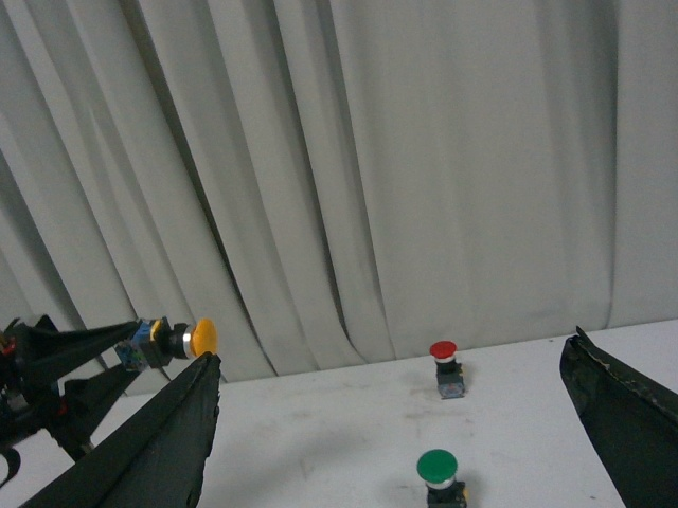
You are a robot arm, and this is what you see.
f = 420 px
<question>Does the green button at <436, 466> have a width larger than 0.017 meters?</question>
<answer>yes</answer>
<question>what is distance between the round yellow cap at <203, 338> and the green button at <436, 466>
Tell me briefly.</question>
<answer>roughly 0.243 meters</answer>
